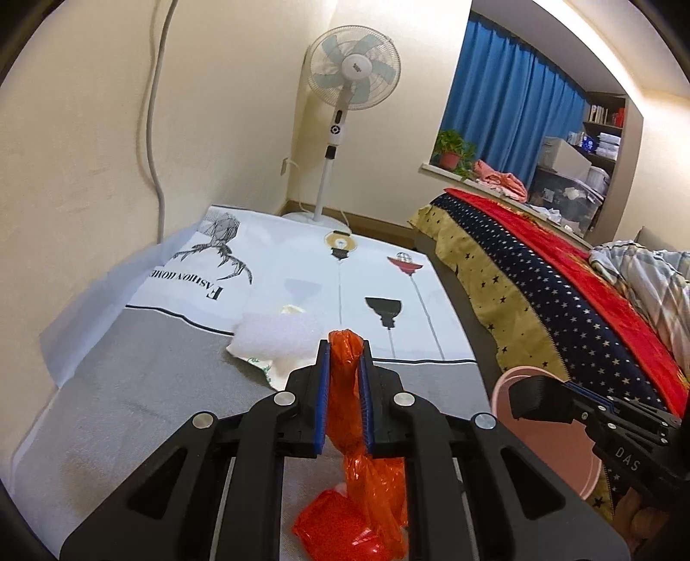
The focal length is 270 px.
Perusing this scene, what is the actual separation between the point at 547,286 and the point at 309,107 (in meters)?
1.403

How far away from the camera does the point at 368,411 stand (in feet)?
0.245

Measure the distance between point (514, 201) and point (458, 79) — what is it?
1.170 m

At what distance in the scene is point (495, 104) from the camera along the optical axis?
1.660 meters

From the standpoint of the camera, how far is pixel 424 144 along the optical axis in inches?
53.77

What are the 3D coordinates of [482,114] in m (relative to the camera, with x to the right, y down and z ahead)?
(1.191, -1.453, 1.739)

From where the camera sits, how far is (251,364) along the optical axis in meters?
0.231

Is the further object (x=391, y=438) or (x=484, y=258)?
(x=484, y=258)

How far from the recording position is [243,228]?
481mm

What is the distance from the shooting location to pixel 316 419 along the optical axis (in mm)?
71

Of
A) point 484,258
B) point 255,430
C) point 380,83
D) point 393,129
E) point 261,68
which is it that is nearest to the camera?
point 255,430

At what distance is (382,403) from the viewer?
0.078 m

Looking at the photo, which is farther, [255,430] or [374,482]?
[374,482]

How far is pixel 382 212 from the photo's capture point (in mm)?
1594

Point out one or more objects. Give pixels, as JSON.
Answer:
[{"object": "grey cable", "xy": [149, 121]}]

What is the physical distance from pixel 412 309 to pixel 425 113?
1376 mm

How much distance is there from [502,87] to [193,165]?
256.3 centimetres

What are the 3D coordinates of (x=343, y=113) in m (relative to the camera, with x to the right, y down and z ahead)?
(-0.005, -0.806, 1.094)
